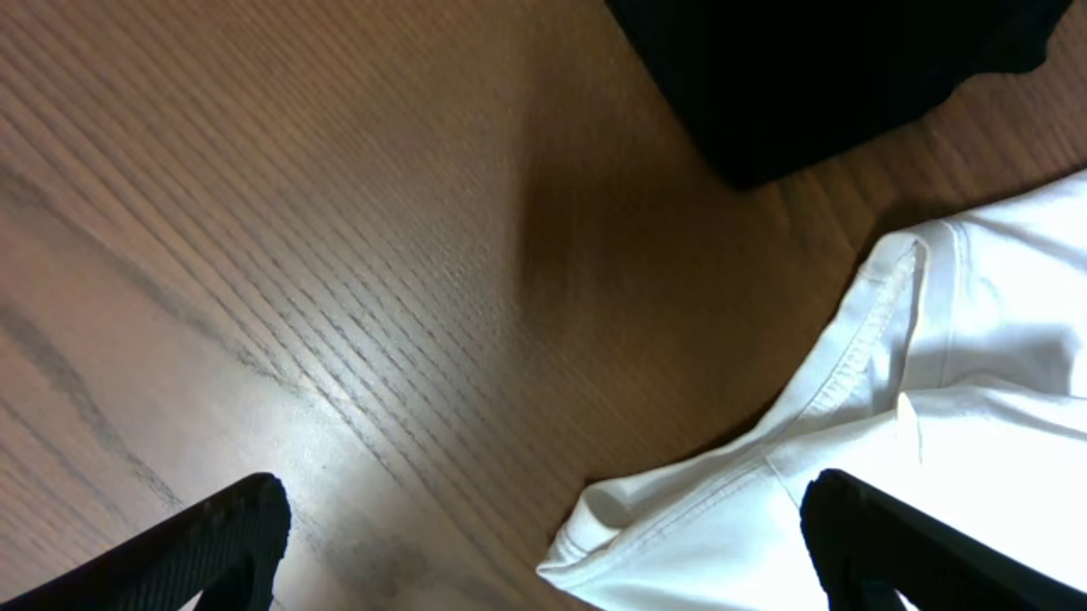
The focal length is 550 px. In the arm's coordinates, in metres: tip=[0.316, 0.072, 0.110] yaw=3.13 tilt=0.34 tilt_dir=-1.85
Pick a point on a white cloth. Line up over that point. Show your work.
White cloth: at (929, 404)
Going straight down, the gripper lands at: (516, 353)
Error right in the picture ≈ 0.163 m
Error up in the picture ≈ -0.019 m
Picture right, in the arm's axes = (cos(yaw), sin(yaw)) = (cos(3.13), sin(3.13)) = (-1.000, 0.012)
Picture up, in the arm's axes = (-sin(yaw), cos(yaw)) = (-0.012, -1.000)
Move = error right × picture right + error up × picture up = 0.163 × (-1.000, 0.012) + (-0.019) × (-0.012, -1.000) = (-0.163, 0.021) m
New position = tip + move = (0.316, 0.072) + (-0.163, 0.021) = (0.153, 0.093) m
Length of the move = √((-0.163)² + 0.021²) = 0.164 m
Lined up already (within 0.02 m)? 0.164 ≥ 0.02, so no
